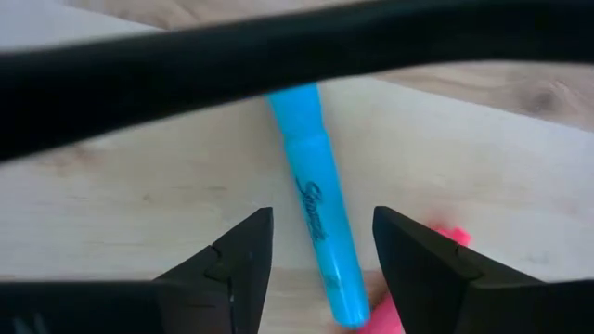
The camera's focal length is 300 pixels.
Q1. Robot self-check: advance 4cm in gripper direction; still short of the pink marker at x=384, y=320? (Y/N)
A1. N

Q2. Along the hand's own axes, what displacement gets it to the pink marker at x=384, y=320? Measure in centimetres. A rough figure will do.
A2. 3cm right, 7cm down, 2cm forward

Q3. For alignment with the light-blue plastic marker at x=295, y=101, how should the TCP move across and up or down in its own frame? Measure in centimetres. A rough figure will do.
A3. 1cm left, 4cm up

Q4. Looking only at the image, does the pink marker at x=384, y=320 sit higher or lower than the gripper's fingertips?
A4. lower

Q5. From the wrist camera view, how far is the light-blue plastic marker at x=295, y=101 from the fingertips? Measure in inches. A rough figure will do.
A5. 2in

